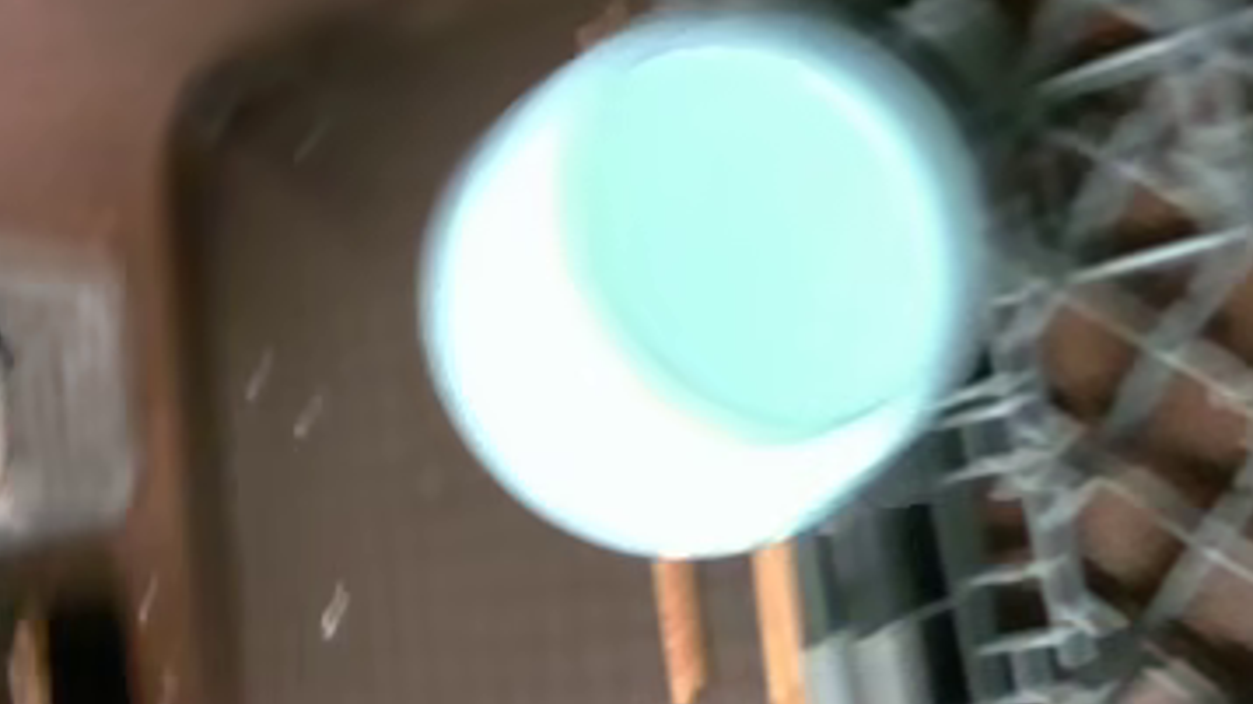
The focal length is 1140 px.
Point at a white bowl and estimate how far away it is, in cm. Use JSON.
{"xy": [701, 288], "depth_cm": 21.9}
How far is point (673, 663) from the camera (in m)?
0.391
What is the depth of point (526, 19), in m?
0.413
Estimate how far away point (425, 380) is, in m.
0.439
